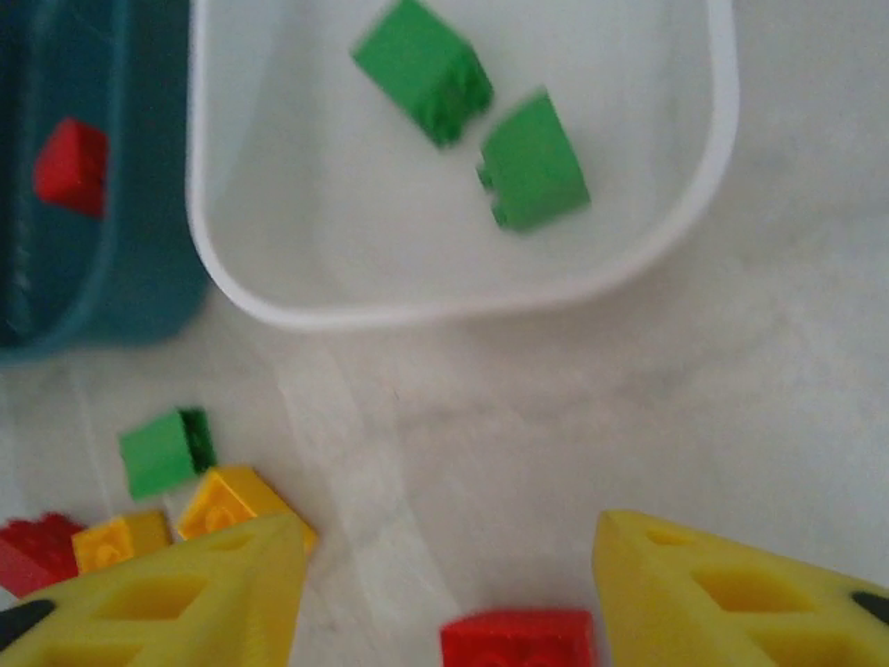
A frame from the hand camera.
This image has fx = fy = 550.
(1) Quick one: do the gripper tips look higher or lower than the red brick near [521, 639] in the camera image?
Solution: higher
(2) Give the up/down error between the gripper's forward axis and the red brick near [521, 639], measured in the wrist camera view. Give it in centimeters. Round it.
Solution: down by 9 cm
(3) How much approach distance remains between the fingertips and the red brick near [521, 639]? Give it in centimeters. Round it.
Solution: 4 cm
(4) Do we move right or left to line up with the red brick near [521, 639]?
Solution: right
